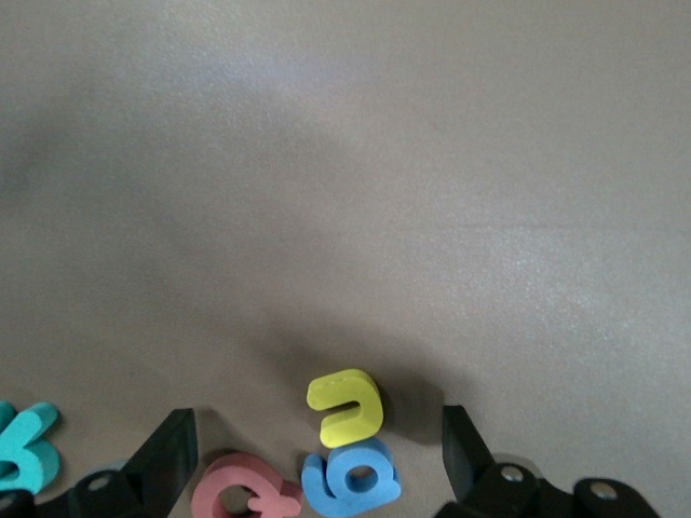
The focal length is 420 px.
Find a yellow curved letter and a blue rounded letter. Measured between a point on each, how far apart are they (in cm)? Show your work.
Yellow curved letter: pixel (370, 407), depth ≈ 14.6 cm
Blue rounded letter: pixel (352, 479), depth ≈ 15.2 cm
Gap in the image plane ≈ 3.0 cm
Depth gap = 15.2 - 14.6 = 0.6 cm
Total distance = √(gap in the image plane² + depth gap²) = √(3.0² + 0.6²) = 3.1 cm
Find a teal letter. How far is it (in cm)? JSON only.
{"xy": [27, 453], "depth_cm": 14.9}
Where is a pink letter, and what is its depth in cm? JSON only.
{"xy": [243, 488], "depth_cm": 15.4}
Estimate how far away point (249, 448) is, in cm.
15.5
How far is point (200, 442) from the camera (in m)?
0.155
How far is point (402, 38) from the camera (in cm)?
13.9
